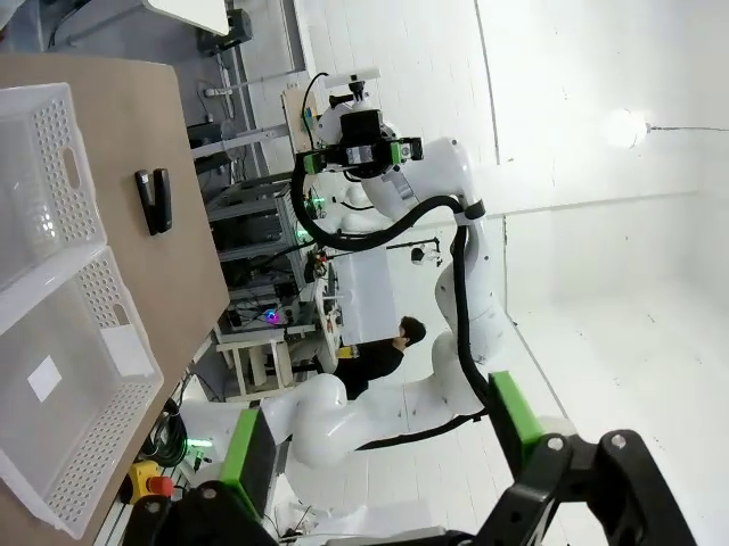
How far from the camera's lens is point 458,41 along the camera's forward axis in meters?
3.405

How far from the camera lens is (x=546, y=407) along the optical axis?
10.047ft

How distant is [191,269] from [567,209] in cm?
411.0

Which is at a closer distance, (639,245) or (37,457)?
(37,457)

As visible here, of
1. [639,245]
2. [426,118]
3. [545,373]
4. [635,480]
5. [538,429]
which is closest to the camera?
[635,480]

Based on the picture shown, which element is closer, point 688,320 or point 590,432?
point 590,432

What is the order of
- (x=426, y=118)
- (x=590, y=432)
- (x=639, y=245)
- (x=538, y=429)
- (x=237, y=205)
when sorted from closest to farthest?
(x=538, y=429) → (x=237, y=205) → (x=590, y=432) → (x=426, y=118) → (x=639, y=245)

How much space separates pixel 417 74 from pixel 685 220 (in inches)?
139.65

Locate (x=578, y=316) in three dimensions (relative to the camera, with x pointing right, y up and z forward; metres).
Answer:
(2.300, -0.407, 4.100)

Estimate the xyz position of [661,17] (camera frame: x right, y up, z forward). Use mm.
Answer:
(3161, 2815, 2945)

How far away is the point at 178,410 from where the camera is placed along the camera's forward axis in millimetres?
813

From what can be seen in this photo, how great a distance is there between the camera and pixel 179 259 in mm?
771

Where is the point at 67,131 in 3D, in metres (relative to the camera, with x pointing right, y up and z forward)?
(-0.357, 0.177, 0.380)

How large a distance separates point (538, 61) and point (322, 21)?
6.927ft

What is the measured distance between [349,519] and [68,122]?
1.214 metres

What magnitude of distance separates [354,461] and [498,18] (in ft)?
13.529

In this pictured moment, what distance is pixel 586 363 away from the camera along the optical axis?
340.0 cm

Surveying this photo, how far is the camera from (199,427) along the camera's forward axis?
0.842m

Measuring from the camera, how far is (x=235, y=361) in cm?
279.4

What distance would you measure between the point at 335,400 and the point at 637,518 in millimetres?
826

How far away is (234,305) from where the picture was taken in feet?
9.350

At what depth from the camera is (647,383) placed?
290.3 centimetres

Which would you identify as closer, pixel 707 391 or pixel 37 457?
pixel 37 457
